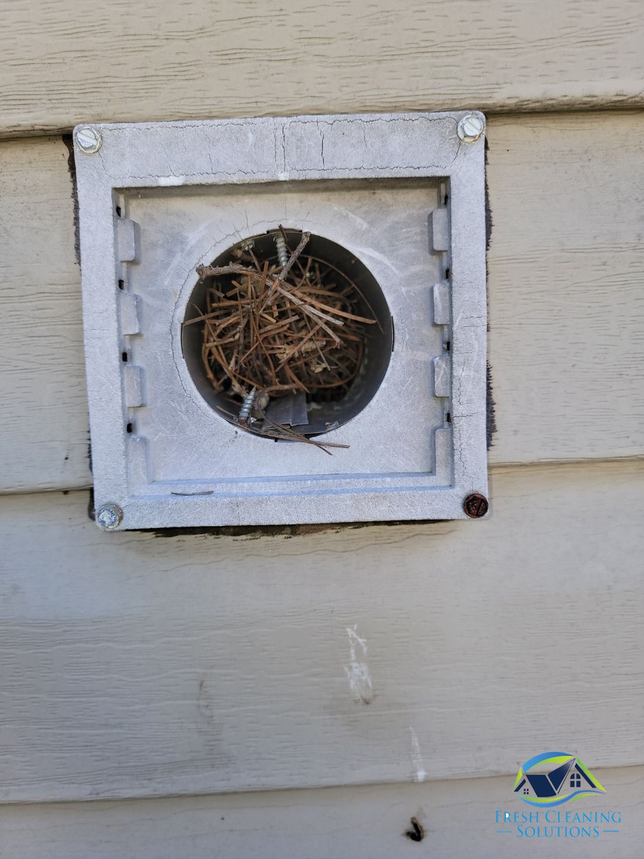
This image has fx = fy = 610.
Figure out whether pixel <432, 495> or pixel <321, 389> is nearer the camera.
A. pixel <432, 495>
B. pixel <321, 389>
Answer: A.
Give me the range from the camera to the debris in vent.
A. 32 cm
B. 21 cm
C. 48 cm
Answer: A.
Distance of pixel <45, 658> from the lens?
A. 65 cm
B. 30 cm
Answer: B.
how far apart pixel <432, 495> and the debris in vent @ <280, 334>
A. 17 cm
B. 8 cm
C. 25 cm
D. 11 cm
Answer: D.
